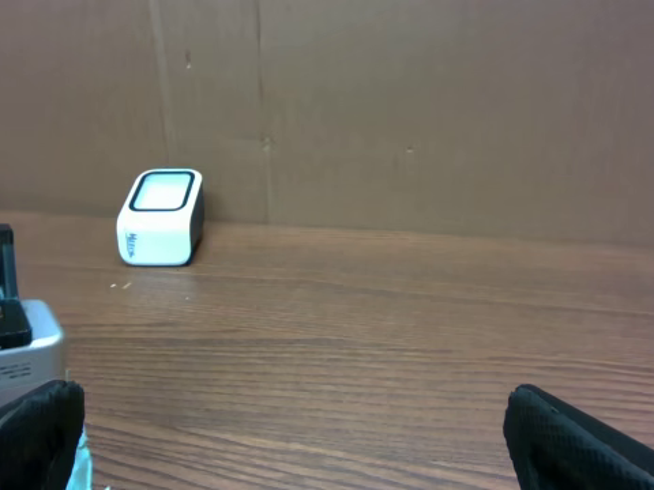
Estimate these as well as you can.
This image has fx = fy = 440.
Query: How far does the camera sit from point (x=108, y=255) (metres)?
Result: 0.552
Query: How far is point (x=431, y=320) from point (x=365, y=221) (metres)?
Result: 0.222
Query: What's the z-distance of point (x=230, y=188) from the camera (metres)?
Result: 0.632
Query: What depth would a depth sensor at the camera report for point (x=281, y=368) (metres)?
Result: 0.369
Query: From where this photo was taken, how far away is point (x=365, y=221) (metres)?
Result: 0.623
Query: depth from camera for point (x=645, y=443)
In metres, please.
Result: 0.312
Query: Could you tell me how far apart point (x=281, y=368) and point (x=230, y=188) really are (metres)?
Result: 0.338
